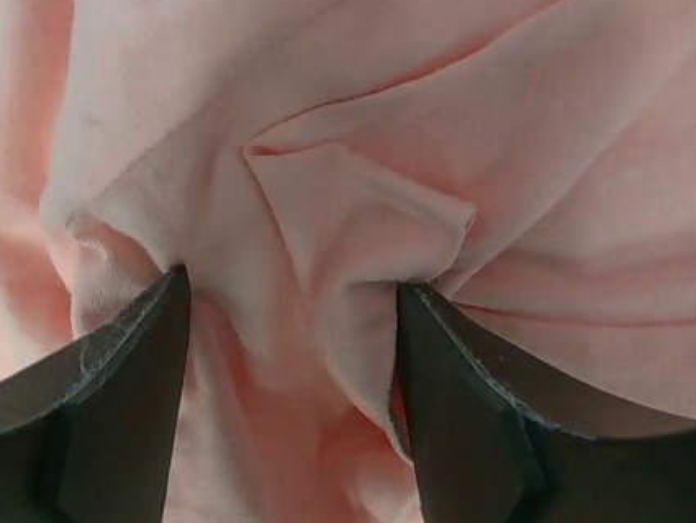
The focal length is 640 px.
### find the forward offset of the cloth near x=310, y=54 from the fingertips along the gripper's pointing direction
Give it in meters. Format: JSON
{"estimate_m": 0.027}

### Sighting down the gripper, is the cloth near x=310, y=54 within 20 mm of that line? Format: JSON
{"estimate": false}

